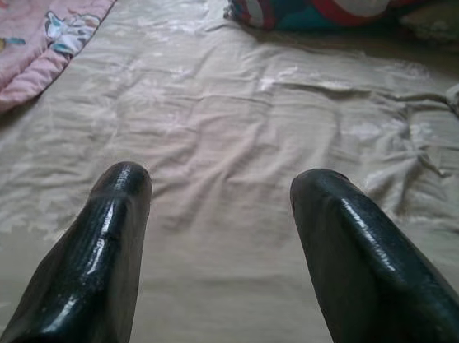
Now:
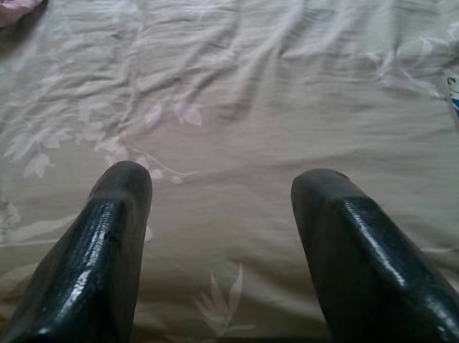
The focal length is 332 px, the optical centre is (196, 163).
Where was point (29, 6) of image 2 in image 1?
[21, 100]
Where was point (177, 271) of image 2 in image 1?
out of view
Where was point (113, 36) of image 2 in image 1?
[88, 137]
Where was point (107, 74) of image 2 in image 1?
[74, 170]
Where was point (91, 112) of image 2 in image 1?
[50, 203]
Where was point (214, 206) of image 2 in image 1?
[140, 311]
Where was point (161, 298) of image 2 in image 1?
out of view
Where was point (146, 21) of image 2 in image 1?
[120, 129]
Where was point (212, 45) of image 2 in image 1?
[171, 160]
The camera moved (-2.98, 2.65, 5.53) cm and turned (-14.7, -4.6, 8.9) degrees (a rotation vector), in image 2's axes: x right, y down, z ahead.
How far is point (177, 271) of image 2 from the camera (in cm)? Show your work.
Match in image 1: out of view, so can't triangulate
Depth ≈ 29.7 cm
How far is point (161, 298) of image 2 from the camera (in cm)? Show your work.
Match in image 1: out of view, so can't triangulate
Depth ≈ 29.6 cm
